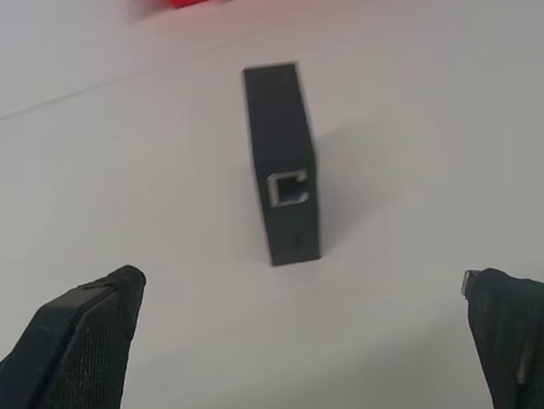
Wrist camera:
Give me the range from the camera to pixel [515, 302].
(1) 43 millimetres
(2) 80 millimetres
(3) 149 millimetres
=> 2
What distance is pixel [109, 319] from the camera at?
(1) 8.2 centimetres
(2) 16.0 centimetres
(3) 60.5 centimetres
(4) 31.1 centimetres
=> 1
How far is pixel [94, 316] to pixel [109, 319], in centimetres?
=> 0.7 centimetres
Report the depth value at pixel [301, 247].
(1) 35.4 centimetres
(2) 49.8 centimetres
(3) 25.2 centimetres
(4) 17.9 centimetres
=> 4
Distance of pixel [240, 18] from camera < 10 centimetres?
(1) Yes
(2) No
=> 2
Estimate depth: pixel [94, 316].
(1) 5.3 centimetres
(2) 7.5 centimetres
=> 2
